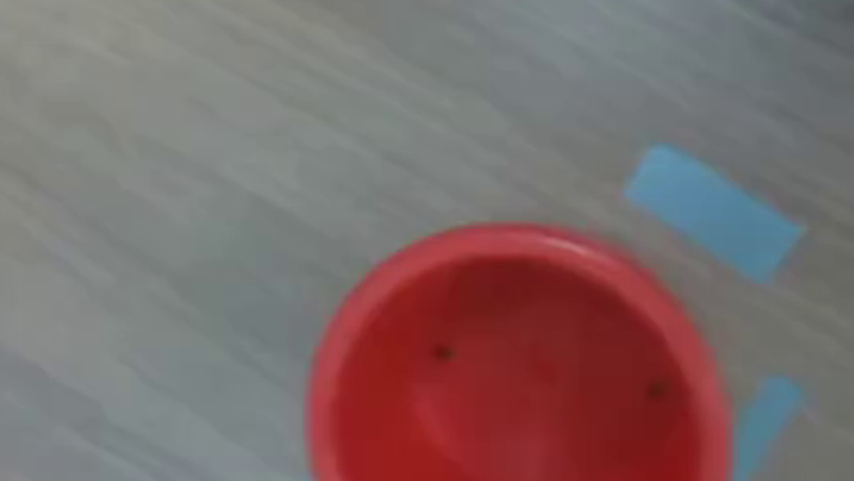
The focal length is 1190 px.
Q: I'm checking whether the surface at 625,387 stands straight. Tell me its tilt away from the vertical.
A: Roughly 78 degrees.
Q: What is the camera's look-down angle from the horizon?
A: Roughly 74 degrees.
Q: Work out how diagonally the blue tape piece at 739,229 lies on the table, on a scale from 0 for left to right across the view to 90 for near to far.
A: Roughly 32 degrees.
